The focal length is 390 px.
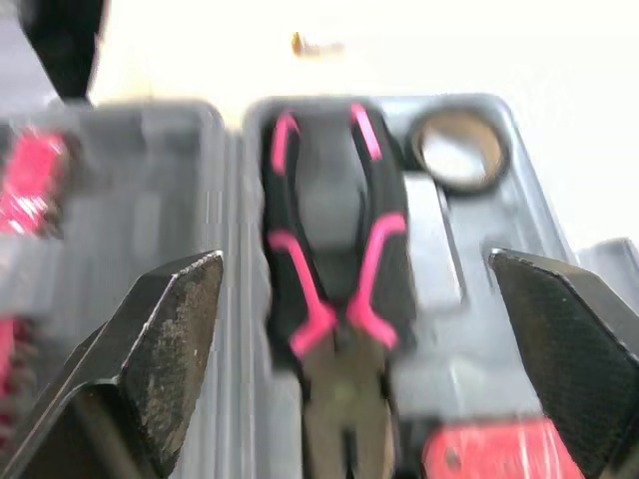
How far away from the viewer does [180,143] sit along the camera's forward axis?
16.7cm

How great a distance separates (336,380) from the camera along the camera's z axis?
0.123 meters

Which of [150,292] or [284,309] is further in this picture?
[284,309]

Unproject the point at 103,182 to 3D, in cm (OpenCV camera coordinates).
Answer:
(-9.4, -2.5, 17.0)

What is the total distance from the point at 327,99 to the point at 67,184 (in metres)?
0.116

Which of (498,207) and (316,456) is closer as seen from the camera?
(316,456)

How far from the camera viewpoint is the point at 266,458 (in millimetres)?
113

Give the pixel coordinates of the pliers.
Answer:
(335, 290)

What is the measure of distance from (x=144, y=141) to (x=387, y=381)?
0.139 m

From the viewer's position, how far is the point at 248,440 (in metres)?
0.115

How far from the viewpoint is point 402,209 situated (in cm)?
14.2

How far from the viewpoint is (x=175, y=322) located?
0.224 ft

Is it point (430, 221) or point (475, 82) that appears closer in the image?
point (430, 221)

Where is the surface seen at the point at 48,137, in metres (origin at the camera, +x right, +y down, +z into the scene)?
(-0.114, -0.044, 0.164)

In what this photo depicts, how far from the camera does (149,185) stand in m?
0.169

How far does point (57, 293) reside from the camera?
0.466ft

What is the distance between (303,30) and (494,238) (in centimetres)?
16.2

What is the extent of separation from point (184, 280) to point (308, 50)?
18.7 cm
